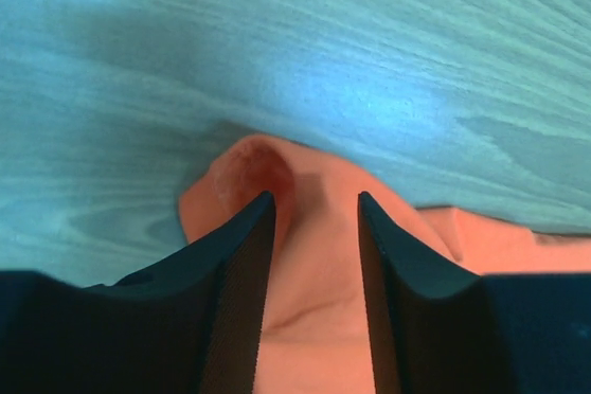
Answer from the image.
The gap between the jaw tips and the orange cloth at (315, 356) is about 11 centimetres.
